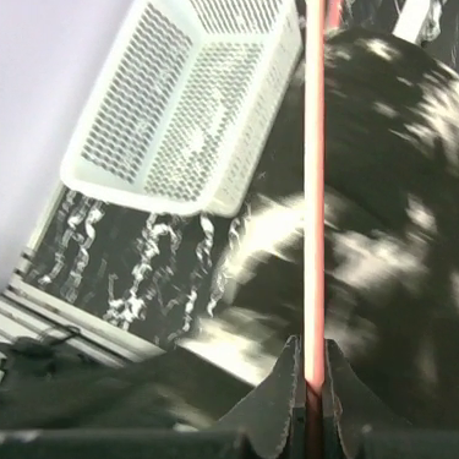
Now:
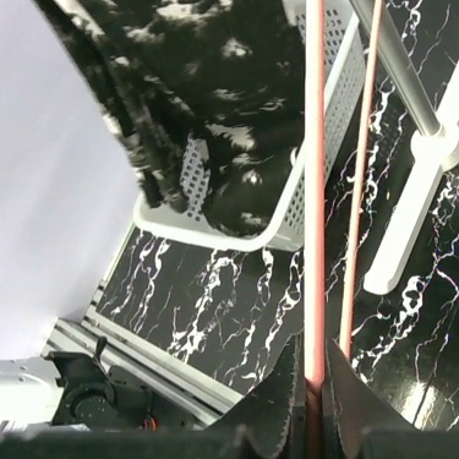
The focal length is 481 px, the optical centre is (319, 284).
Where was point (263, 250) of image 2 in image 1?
[201, 216]
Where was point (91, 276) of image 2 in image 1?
[13, 242]
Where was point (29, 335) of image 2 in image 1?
out of view
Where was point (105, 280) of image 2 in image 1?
[31, 248]
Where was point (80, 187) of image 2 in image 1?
out of view
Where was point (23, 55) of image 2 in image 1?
out of view
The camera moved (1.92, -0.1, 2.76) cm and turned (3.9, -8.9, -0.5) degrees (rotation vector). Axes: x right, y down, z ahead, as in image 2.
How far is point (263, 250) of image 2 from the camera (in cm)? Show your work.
Same point in image 1: (201, 216)
Lens distortion: small
With the camera's turn undone = (201, 216) rotated by (-3.9, 8.9, 0.5) degrees = (279, 250)
Shift in x = 279 - 263 = 16 px
Pixels from centre = 279 - 319 = -40 px
Depth = (focal length · move right - pixels from centre · move ahead) / shift = (481 · 1.92 - (-40) · 2.76) / 16 = (923.52 - (-110.4)) / 16 = 1033.92 / 16 = 64.6 cm
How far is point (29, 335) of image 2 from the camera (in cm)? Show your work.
Same point in image 1: out of view, so can't triangulate
Estimated depth ≈ 83.1 cm
